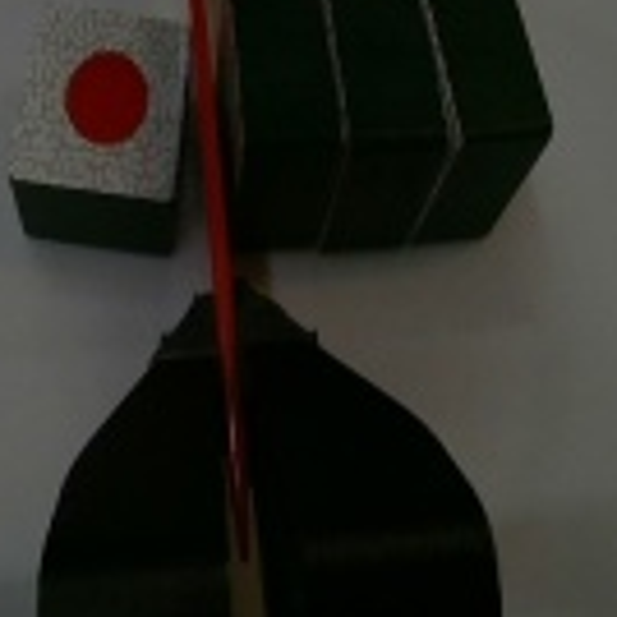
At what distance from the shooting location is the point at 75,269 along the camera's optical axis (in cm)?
16.7

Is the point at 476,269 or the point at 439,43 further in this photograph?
the point at 476,269

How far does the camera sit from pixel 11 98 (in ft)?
0.578

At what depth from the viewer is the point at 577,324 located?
19.1 cm

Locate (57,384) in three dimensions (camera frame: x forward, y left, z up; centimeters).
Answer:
(15.9, 5.8, -1.3)

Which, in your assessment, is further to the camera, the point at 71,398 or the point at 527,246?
the point at 527,246

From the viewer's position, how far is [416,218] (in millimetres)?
172

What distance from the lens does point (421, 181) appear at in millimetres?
159

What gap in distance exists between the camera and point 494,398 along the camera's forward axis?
180mm

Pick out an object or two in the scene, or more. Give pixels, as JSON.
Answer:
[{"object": "knife", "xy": [214, 149]}]

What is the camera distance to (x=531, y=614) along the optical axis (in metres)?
0.168

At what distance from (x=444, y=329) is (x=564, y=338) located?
3.1 centimetres

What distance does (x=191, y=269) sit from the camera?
173mm

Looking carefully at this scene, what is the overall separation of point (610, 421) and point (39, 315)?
139 millimetres

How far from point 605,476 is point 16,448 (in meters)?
0.137

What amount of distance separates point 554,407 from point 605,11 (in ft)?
0.326

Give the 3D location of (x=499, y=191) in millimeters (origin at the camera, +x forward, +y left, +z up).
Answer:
(168, -43, 20)
